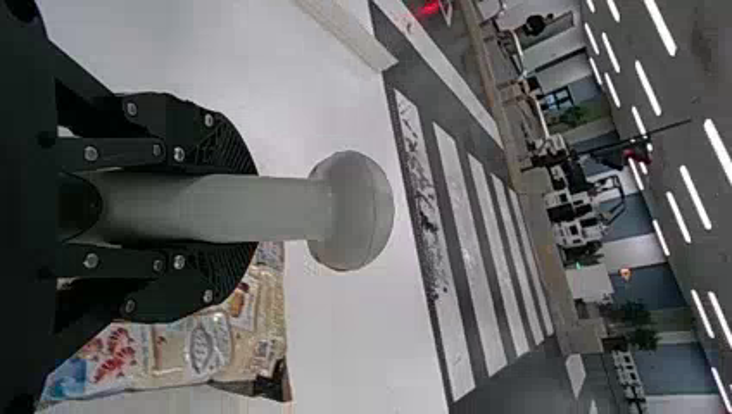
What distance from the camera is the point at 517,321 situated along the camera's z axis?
4.017 m

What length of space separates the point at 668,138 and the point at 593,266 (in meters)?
2.918

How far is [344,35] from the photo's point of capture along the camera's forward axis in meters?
0.667

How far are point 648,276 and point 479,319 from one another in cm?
1230.2

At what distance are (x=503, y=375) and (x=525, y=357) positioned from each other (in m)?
0.856

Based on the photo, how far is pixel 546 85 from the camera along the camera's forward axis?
14.317 metres

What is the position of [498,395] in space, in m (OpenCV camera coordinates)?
(0.988, 1.496, 2.920)

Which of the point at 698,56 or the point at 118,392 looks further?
the point at 698,56

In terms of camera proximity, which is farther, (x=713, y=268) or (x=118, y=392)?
(x=713, y=268)

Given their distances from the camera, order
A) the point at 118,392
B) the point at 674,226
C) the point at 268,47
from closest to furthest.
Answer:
the point at 118,392 < the point at 268,47 < the point at 674,226

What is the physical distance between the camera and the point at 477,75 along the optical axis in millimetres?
6495

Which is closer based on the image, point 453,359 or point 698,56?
point 453,359

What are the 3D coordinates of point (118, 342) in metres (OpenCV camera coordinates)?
(-0.133, 0.072, 0.195)

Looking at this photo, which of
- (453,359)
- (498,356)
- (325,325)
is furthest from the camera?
(498,356)

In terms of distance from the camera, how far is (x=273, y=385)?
290 mm

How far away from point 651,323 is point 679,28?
10.407 meters

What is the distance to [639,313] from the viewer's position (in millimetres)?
12114

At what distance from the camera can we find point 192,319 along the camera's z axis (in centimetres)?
23.0

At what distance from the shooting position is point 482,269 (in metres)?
3.524

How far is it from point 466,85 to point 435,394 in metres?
5.435

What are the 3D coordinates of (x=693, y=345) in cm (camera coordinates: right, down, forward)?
(977.2, 428.5, 1132.1)

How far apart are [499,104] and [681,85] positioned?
265.5cm

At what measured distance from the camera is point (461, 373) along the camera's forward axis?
248.2 centimetres
